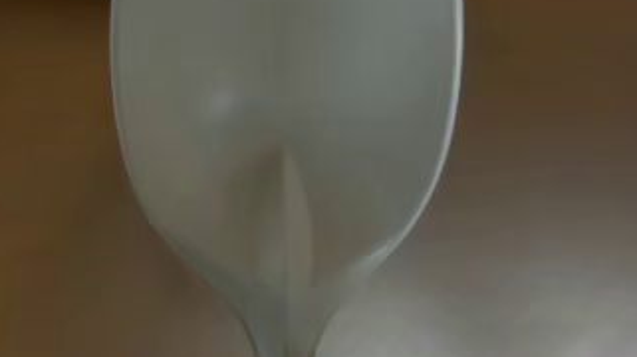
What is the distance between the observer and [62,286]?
0.192 meters

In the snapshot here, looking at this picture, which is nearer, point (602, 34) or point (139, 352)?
point (602, 34)

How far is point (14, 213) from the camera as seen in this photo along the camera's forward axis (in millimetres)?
186

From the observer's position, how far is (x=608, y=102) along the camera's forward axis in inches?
7.11

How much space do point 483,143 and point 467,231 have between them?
2.6 cm

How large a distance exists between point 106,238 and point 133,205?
1.4cm

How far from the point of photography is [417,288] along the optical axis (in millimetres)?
193

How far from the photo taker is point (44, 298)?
0.632 ft

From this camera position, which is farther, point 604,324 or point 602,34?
point 604,324

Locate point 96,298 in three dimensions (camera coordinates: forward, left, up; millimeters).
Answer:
(193, 69, -37)

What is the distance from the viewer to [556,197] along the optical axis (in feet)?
0.613

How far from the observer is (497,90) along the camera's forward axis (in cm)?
17.9

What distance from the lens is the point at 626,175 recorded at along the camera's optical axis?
18.6cm

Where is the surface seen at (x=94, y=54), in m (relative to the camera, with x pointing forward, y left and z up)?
(0.175, 0.062, 0.034)

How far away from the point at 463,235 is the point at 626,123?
53mm

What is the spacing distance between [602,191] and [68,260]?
0.514 ft

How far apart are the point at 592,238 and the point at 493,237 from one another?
0.093ft

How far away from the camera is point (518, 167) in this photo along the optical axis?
184mm

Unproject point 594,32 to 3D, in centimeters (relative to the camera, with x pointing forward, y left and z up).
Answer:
(17.6, -7.2, 3.8)

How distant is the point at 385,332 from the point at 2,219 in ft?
0.395
